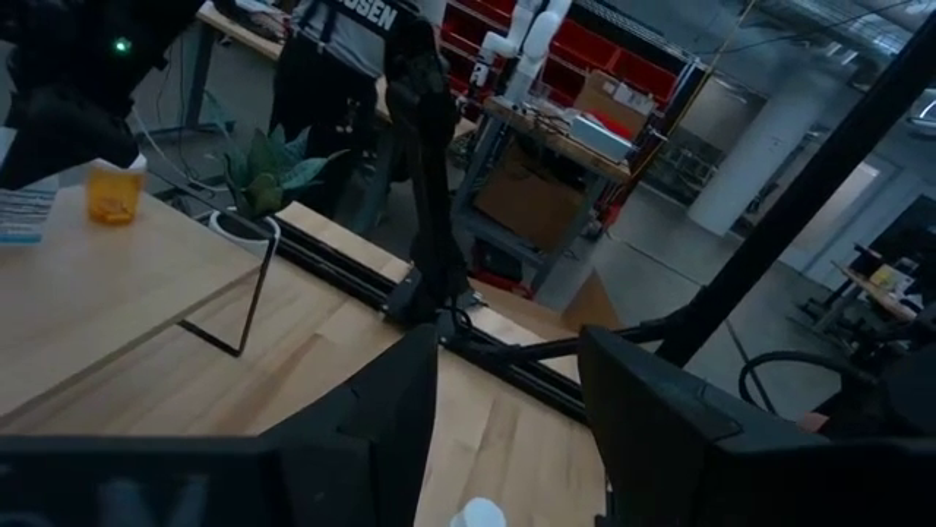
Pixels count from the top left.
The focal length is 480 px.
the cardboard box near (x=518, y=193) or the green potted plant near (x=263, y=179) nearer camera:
the green potted plant
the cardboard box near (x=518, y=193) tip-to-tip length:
21 in
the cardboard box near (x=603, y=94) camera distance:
116 in
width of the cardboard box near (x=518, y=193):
15 in
